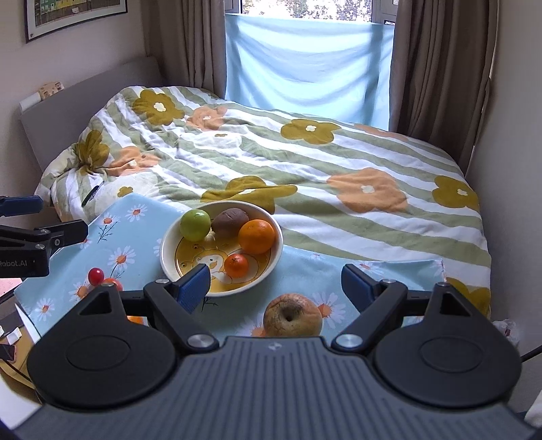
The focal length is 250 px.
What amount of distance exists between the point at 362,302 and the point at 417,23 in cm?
138.3

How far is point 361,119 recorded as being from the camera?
1.442 m

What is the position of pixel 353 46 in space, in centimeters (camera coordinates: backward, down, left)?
(-118.4, -93.9, -45.8)

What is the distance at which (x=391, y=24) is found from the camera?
1.014 metres

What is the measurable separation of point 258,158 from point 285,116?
391 millimetres

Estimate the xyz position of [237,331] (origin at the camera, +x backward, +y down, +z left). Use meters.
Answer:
(-0.307, 0.164, 0.049)

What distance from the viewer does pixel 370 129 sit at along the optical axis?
1.182 m

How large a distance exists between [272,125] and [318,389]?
1.205 m

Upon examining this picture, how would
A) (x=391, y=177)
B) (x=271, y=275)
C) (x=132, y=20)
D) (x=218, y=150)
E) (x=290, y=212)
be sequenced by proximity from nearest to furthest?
1. (x=271, y=275)
2. (x=290, y=212)
3. (x=391, y=177)
4. (x=218, y=150)
5. (x=132, y=20)

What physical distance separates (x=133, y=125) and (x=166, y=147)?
10.42 inches

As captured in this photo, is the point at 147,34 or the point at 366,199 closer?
the point at 366,199

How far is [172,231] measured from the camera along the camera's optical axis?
1.327ft

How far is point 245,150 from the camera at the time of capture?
1031 mm

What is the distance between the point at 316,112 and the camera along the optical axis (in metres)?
1.512

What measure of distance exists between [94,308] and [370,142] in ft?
3.760

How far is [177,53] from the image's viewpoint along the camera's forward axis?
1383 millimetres

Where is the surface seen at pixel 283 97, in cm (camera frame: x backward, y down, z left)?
(-153.7, -72.8, -6.3)

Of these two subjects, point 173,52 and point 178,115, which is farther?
point 173,52

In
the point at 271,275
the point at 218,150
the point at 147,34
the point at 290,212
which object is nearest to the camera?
the point at 271,275

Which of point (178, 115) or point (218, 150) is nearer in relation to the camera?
point (218, 150)

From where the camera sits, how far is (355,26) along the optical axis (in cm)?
110.0

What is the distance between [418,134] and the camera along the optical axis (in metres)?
1.213

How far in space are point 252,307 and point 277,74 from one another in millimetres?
1511
